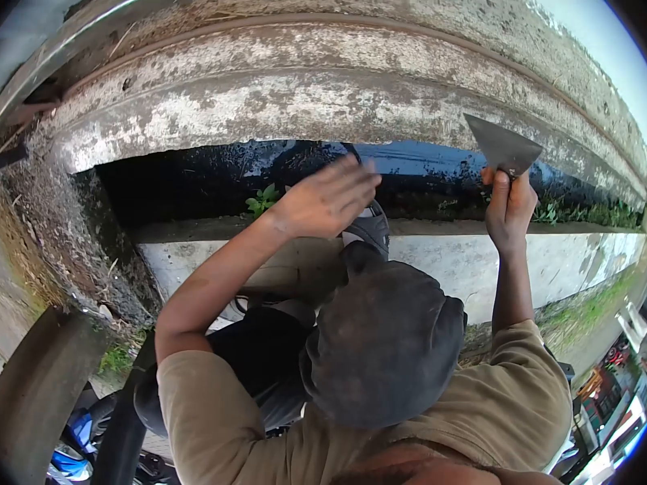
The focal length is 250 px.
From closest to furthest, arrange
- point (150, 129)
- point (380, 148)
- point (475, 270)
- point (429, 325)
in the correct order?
point (429, 325) → point (150, 129) → point (475, 270) → point (380, 148)

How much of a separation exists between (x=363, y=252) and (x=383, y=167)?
572 millimetres

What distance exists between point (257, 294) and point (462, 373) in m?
0.486

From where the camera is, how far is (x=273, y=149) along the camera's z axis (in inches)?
33.52

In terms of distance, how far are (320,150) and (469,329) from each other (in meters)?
0.886

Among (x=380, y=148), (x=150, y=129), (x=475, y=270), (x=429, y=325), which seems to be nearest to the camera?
(x=429, y=325)

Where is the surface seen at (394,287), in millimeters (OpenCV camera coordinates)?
(58, 36, 192)

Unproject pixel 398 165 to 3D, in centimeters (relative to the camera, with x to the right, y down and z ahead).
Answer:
(30.0, -30.6, 92.1)

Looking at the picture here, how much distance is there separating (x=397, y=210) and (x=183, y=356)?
2.175ft

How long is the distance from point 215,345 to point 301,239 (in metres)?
0.356

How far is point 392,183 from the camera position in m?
0.927

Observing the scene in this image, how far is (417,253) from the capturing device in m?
0.611

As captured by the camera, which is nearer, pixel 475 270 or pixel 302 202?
pixel 302 202

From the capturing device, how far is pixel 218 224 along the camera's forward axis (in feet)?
2.094

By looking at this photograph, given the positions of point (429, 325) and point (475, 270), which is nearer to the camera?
point (429, 325)

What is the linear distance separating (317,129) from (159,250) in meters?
0.540

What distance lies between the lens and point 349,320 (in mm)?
172

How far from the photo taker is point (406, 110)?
10.54 inches

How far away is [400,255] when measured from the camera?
2.000ft

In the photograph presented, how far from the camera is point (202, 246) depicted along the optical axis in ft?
1.908

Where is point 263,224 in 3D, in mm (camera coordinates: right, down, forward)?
(-81, -24, 326)

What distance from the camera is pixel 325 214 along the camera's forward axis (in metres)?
0.306
